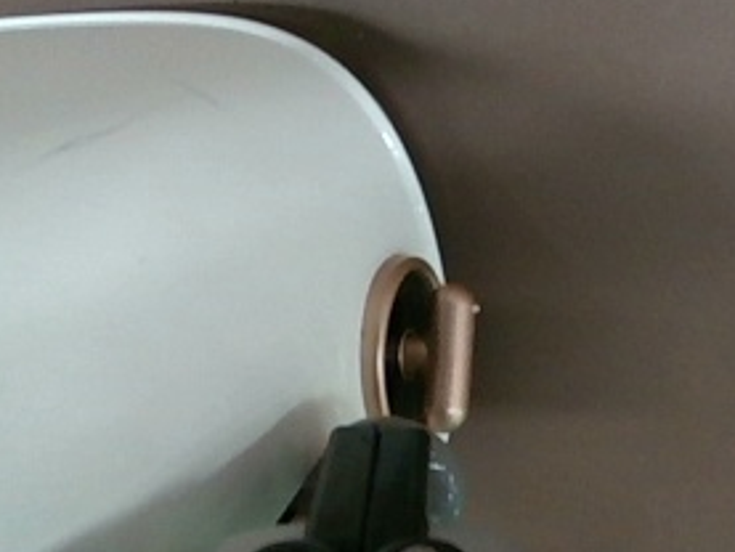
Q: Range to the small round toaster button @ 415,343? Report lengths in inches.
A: 7.9 inches
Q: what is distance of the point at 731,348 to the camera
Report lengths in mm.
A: 224 millimeters
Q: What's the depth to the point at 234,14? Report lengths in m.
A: 0.231 meters
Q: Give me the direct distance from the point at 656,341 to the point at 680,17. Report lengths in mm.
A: 74 millimeters
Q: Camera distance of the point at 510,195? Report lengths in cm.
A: 22.7 centimeters
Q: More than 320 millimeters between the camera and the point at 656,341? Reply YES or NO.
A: NO
